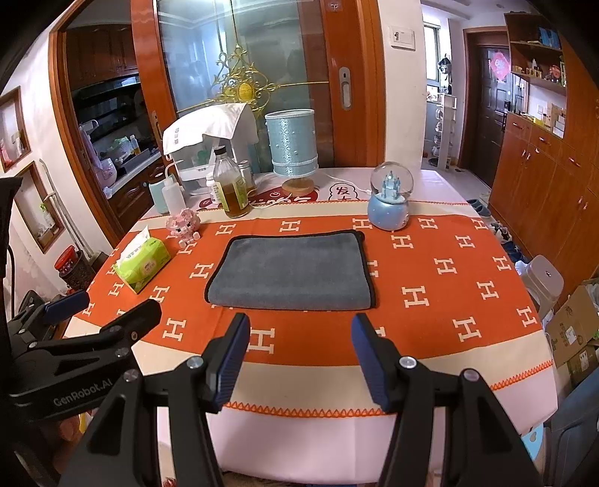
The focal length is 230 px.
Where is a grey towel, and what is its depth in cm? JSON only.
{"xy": [321, 271], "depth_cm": 41.9}
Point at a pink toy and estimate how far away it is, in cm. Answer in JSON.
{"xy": [184, 225], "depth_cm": 52.2}
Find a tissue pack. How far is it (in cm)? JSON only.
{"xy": [136, 268], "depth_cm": 42.1}
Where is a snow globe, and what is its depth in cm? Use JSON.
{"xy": [392, 181], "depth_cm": 44.7}
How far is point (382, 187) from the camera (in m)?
0.465
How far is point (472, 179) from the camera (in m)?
2.226
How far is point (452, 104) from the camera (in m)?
1.900
